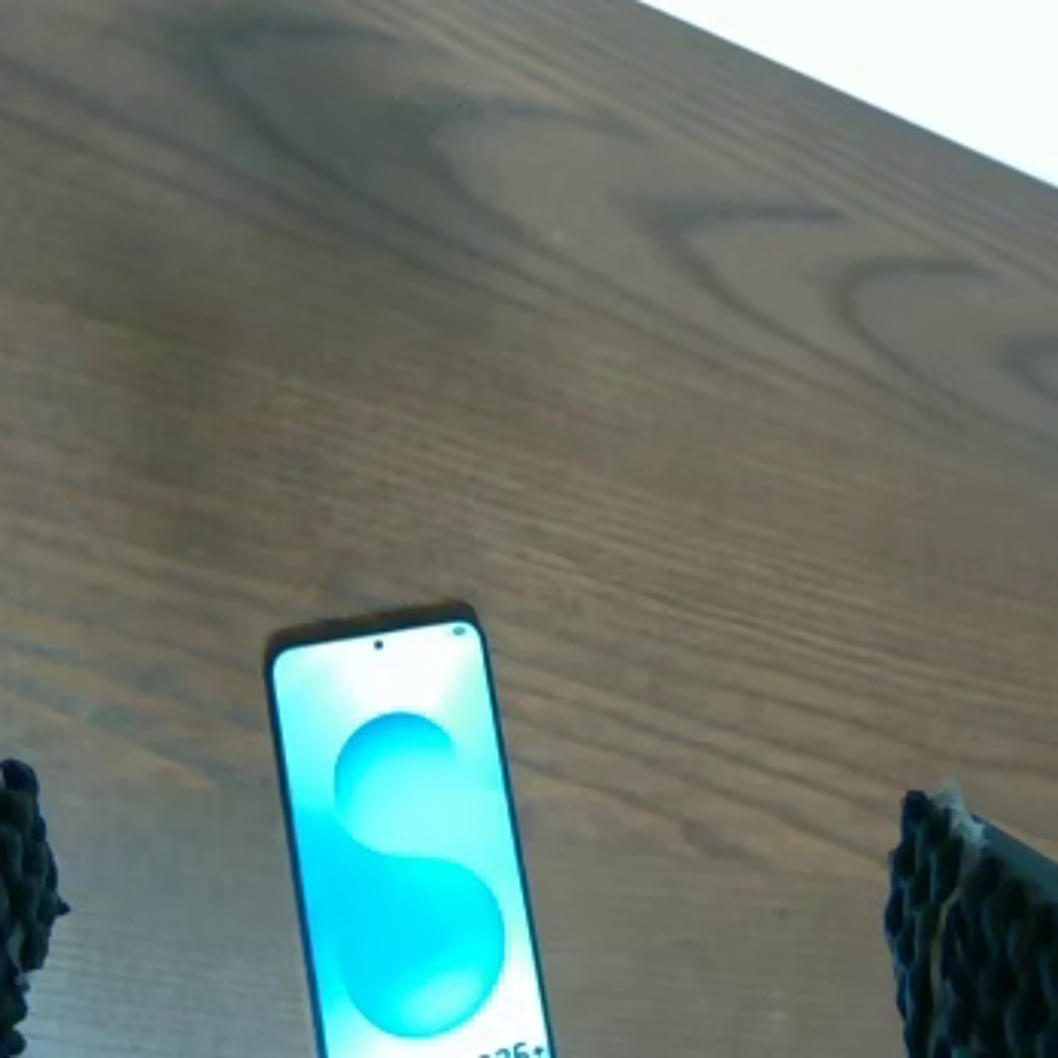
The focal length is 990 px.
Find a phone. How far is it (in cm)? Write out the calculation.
Location: (418, 922)
Endpoints: (292, 861), (514, 827)
Size in pixels = √((514 - 292)² + (861 - 827)²) = 225 px
Physical size ≈ 7.3 cm
Distance from the camera = focal length × physical size / size in pixels = 990 × 7.3 / 225 = 32.1 cm
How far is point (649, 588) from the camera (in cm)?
37.7
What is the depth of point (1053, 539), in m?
0.459
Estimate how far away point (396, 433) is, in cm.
35.2
